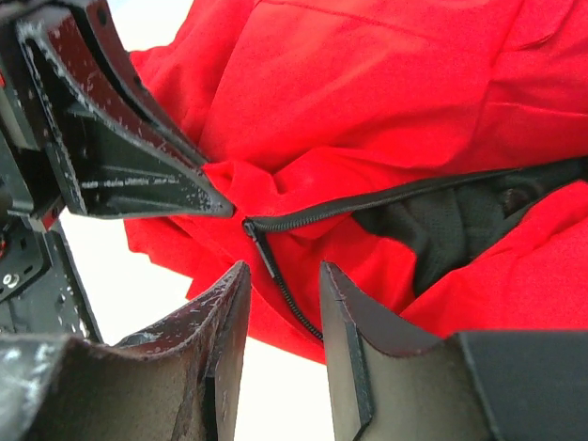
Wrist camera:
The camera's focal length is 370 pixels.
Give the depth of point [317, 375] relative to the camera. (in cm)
Approximately 25.1 centimeters
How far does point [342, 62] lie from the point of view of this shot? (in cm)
Approximately 18.7 centimeters
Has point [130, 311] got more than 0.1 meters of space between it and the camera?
Yes
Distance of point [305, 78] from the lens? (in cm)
Approximately 19.4 centimeters
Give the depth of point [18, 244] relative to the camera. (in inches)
Approximately 15.0 inches
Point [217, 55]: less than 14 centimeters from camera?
No
